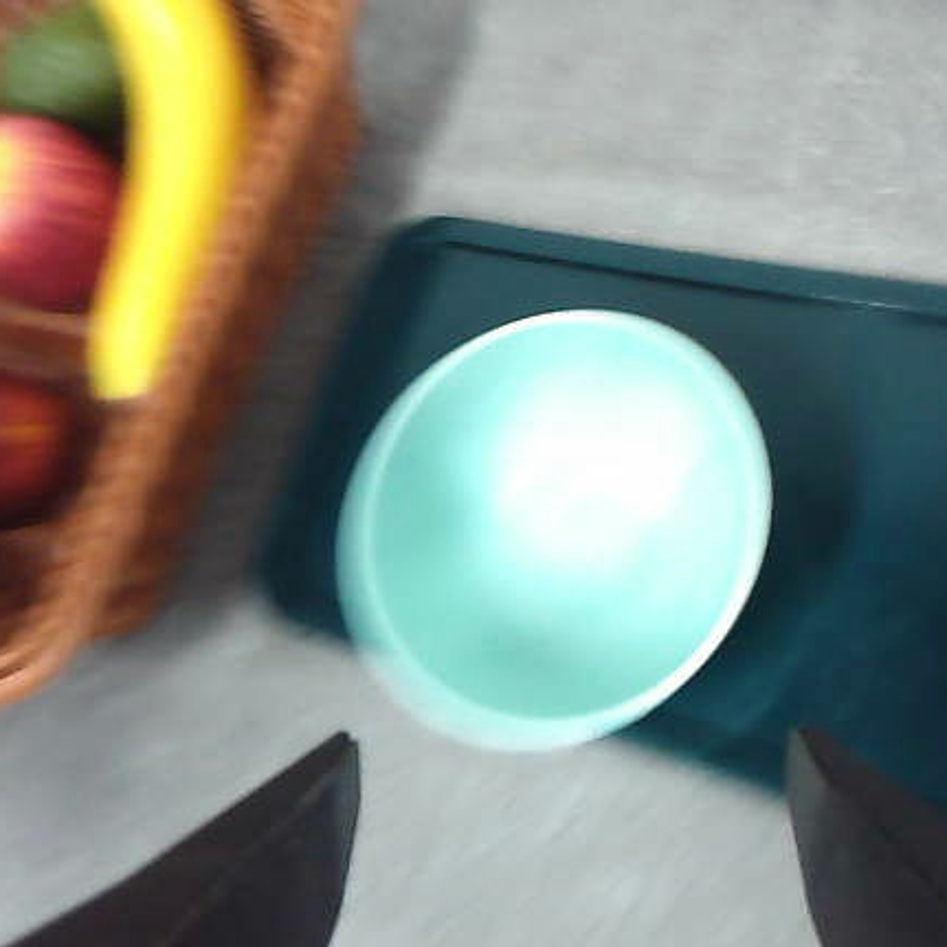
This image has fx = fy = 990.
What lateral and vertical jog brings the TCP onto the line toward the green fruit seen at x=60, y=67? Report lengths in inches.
Left 7.7 inches, up 3.9 inches

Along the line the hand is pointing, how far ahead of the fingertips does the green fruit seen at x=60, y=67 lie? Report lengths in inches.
Approximately 12.4 inches

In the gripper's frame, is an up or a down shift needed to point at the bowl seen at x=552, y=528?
Down

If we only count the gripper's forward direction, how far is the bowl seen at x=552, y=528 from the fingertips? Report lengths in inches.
Approximately 8.1 inches

